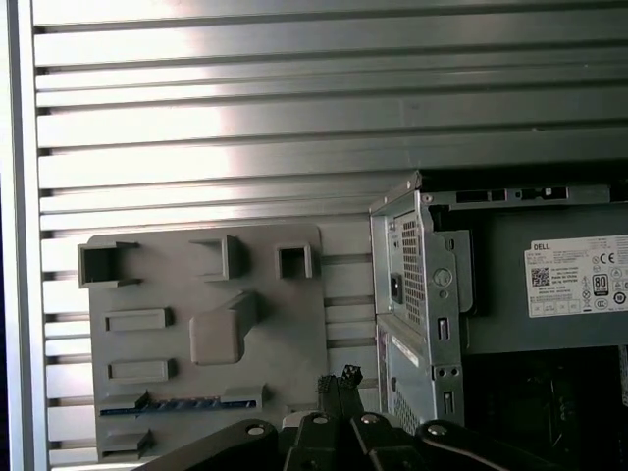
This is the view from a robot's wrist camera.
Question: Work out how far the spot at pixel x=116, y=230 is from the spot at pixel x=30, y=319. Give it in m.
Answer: 0.117

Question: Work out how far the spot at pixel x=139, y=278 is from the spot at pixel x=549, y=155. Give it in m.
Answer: 0.409

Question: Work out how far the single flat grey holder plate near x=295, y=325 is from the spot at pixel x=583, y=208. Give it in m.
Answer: 0.243

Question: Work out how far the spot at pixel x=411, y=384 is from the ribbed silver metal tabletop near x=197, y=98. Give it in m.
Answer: 0.314

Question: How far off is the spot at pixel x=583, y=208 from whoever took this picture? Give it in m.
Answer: 0.216

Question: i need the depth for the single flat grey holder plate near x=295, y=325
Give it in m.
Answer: 0.363

